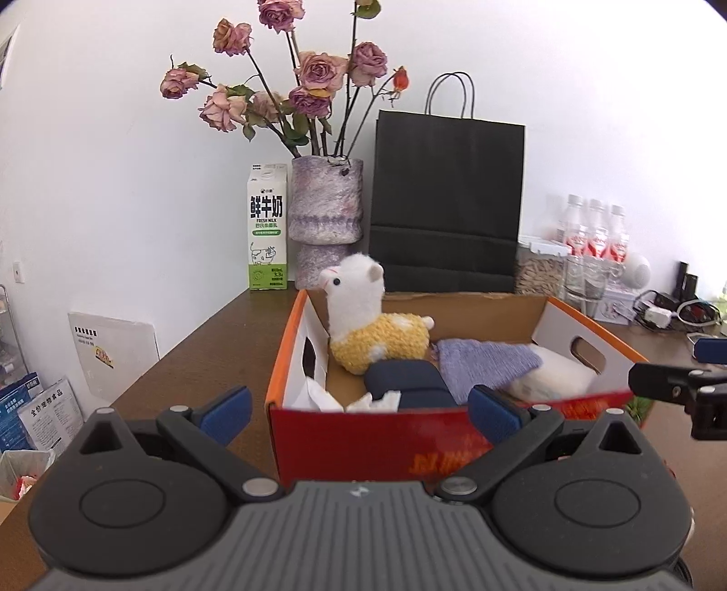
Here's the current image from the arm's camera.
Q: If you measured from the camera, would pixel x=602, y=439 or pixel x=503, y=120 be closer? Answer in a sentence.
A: Pixel x=602, y=439 is nearer the lens.
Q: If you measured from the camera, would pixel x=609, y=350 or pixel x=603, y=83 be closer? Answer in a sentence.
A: Pixel x=609, y=350 is nearer the lens.
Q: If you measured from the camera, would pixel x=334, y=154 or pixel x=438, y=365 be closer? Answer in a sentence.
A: Pixel x=438, y=365 is nearer the lens.
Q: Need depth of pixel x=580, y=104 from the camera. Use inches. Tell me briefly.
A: 20.3 inches.
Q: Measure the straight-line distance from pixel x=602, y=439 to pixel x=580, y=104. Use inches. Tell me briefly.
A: 29.8 inches
